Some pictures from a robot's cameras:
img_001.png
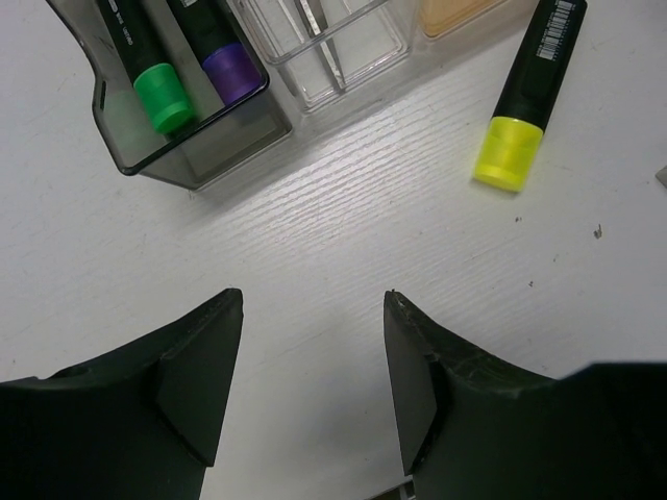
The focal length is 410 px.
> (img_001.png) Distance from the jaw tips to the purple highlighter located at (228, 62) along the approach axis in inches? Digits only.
5.6
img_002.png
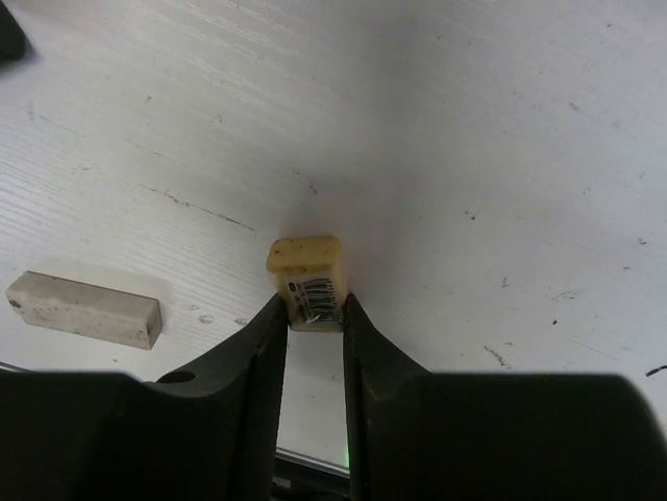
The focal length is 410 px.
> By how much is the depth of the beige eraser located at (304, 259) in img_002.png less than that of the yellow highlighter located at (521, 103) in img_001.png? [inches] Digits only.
3.2
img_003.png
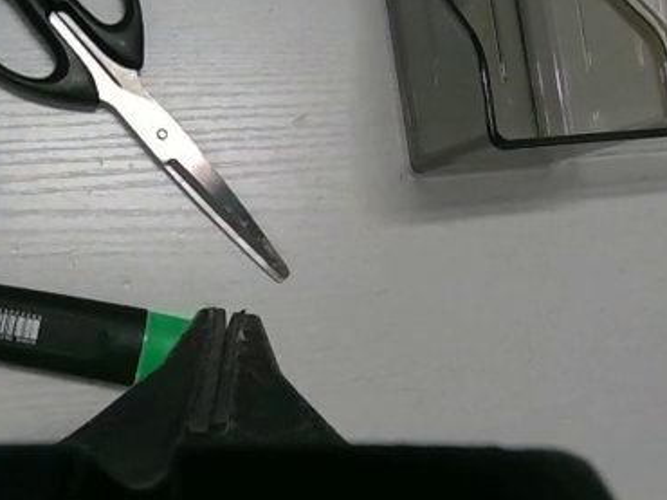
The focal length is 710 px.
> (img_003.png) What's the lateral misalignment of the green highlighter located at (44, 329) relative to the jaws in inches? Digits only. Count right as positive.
-2.6
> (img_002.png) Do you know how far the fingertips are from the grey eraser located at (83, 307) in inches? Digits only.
3.5
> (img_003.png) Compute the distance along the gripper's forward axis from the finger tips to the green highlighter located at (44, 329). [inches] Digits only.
1.8
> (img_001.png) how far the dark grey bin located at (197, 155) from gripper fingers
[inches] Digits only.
4.3
